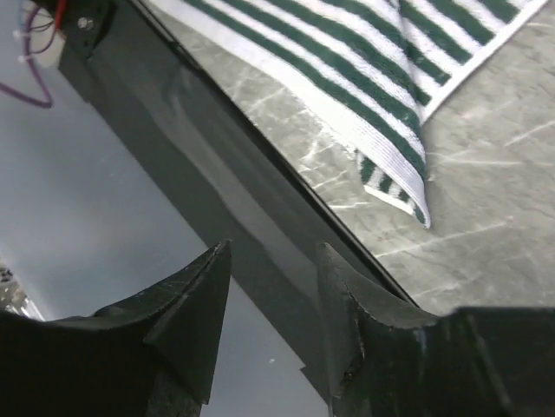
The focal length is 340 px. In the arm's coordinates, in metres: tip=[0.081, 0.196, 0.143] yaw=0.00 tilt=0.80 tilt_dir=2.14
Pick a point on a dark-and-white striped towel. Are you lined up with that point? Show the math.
Dark-and-white striped towel: at (373, 65)
Going straight down, the gripper lands at: (365, 196)
Error right in the picture ≈ 0.009 m
Error up in the picture ≈ 0.091 m
Picture right, in the arm's axes = (cos(yaw), sin(yaw)) = (cos(0.00), sin(0.00)) = (1.000, 0.000)
Picture up, in the arm's axes = (-sin(yaw), cos(yaw)) = (0.000, 1.000)
Move = error right · picture right + error up · picture up = 0.009 · (1.000, 0.000) + 0.091 · (0.000, 1.000) = (0.009, 0.091) m
Target = tip + move = (0.081, 0.196) + (0.009, 0.091) = (0.090, 0.287) m
Length of the move = √(0.009² + 0.091²) = 0.091 m
Lined up (within 0.02 m)? 0.091 ≥ 0.02, so no
